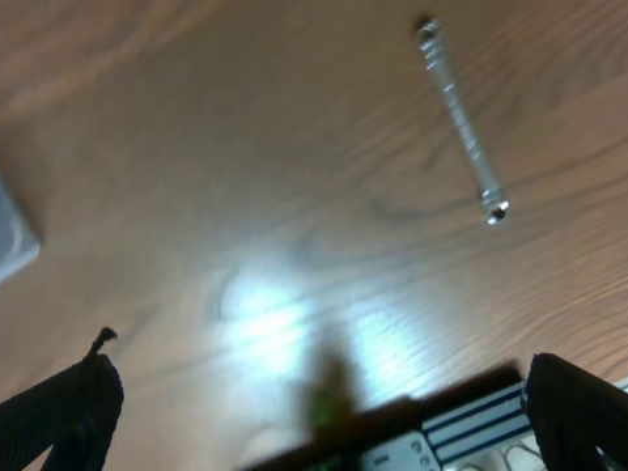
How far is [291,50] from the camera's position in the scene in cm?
31.7

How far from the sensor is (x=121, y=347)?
389 millimetres

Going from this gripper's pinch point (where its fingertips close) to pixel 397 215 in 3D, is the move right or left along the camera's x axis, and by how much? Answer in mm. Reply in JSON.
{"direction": "right", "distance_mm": 68}

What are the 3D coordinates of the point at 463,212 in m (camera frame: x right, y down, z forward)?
(0.125, -0.019, 0.351)

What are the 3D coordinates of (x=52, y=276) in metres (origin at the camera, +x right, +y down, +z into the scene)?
(-0.227, 0.036, 0.370)

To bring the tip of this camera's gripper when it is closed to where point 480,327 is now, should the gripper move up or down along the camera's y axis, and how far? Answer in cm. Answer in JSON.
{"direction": "down", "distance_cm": 4.9}

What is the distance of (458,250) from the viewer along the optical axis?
36.1 cm

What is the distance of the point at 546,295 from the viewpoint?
371mm

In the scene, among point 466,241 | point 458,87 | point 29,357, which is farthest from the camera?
point 29,357

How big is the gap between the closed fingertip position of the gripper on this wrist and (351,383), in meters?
0.323

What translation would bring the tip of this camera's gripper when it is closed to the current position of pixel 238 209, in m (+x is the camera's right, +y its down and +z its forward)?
(-0.063, -0.055, 0.257)

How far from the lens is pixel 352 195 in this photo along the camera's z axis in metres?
0.348

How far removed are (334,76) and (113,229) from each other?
0.724 feet

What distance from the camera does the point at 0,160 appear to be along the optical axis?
34.2 centimetres

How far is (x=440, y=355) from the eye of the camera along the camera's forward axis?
0.389 meters

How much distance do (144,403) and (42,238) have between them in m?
0.178

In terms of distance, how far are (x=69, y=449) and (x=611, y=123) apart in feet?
1.305

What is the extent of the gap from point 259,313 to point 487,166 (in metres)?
0.229

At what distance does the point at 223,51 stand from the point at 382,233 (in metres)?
0.190

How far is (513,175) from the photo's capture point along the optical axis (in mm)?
342

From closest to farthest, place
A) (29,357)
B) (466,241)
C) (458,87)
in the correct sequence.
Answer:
(458,87) < (466,241) < (29,357)

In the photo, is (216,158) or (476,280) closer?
(216,158)

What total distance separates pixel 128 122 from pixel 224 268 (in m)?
0.140

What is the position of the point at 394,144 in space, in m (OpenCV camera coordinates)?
(0.064, -0.072, 0.336)

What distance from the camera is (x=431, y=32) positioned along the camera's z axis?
0.311 m

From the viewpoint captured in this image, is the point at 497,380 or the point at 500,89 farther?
the point at 497,380

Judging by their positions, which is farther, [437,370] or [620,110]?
[437,370]
